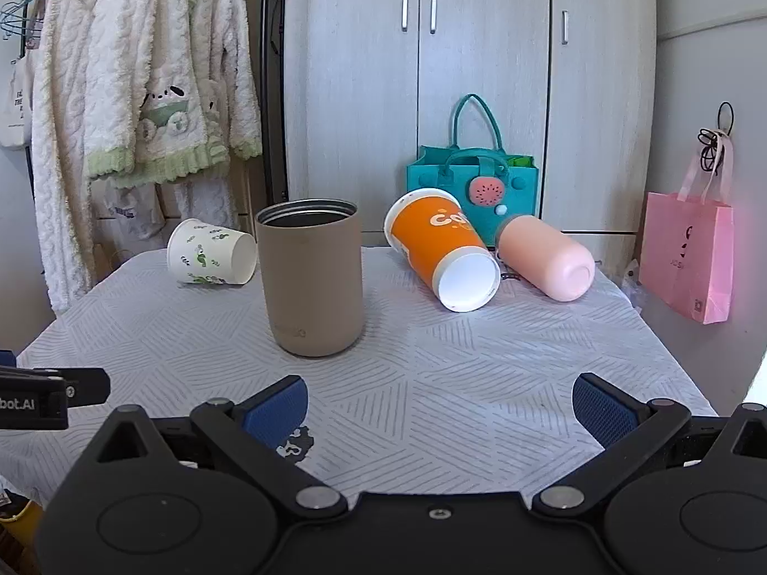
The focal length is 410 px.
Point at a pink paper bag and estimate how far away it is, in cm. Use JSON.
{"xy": [689, 259], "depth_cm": 83.2}
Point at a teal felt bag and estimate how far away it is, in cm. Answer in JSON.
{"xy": [473, 187], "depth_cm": 87.3}
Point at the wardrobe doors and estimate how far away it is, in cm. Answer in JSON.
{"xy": [473, 37], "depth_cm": 93.4}
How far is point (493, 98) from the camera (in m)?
1.01
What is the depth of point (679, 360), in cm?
95.3
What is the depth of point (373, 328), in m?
0.34
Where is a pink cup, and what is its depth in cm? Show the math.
Location: (545, 259)
Endpoints: (527, 281), (561, 232)
Size in pixels = sqrt((561 - 527)^2 + (281 - 232)^2) = 60 px
Actual size: about 6.0 cm
Depth = focal length * actual size / size in pixels = 410 * 6.0 / 60 = 41.0 cm
